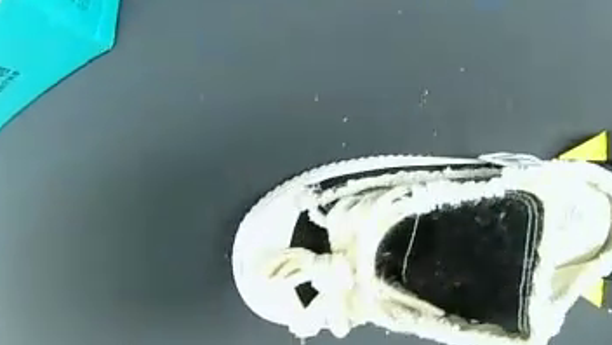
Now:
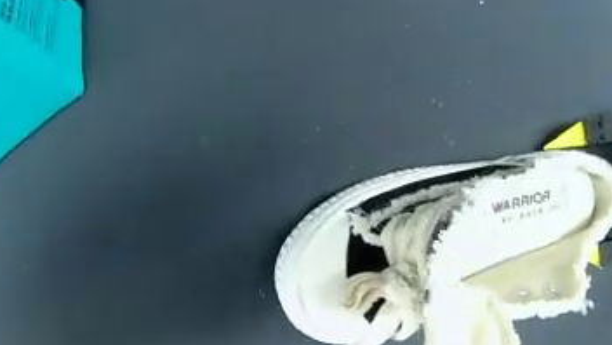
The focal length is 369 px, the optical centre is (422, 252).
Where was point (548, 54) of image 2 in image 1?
[578, 56]
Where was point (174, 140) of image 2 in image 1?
[175, 98]
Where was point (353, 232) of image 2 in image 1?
[302, 208]
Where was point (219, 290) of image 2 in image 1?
[188, 245]
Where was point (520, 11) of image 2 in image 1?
[552, 6]
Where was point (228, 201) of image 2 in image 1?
[209, 162]
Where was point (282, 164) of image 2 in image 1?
[263, 134]
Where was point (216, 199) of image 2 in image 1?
[199, 158]
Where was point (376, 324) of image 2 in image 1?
[310, 311]
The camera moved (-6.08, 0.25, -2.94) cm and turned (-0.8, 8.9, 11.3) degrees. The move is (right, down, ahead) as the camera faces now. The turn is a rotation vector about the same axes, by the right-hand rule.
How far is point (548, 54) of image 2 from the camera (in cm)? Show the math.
In image 1: (578, 56)
Lens distortion: too large to triangulate
Estimated depth ≈ 28.0 cm
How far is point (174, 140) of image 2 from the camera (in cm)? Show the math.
In image 1: (175, 98)
Lens distortion: too large to triangulate
Estimated depth ≈ 20.8 cm
